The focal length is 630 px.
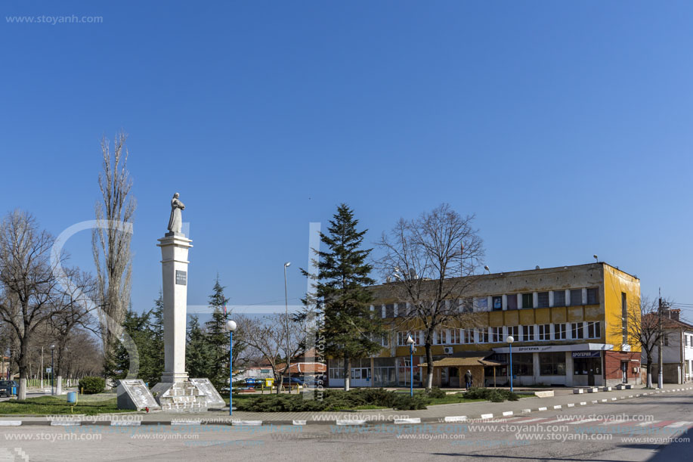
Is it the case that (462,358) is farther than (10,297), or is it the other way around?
(462,358)

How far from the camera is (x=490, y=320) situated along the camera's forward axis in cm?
5812

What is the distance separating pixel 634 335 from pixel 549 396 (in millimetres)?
22025

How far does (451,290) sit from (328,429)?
21036 millimetres

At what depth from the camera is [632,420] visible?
20.3m

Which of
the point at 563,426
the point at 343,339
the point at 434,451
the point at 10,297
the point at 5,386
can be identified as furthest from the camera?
the point at 5,386

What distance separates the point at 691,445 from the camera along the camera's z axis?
1363cm

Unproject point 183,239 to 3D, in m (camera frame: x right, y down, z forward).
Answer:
(-6.34, 0.32, 24.50)

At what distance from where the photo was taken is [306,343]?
145 ft

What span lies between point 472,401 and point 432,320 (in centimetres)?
719

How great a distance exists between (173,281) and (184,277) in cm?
47

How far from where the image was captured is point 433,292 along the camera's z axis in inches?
1670

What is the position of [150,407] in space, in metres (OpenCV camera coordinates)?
(-7.02, 6.32, 22.56)

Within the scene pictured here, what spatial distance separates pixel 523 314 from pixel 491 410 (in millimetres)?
32595

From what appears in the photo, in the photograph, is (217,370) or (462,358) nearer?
(217,370)

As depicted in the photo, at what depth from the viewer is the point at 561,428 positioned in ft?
58.5

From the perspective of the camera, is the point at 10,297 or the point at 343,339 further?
the point at 343,339

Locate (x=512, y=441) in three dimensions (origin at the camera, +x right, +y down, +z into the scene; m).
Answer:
(3.76, 4.78, 14.32)

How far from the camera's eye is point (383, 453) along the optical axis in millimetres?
12523

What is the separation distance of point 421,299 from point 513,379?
862 inches

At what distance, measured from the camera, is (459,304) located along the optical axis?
41.8 m

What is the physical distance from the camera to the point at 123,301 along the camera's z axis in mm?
45656

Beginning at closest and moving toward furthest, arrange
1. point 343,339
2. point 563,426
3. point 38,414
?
point 563,426, point 38,414, point 343,339
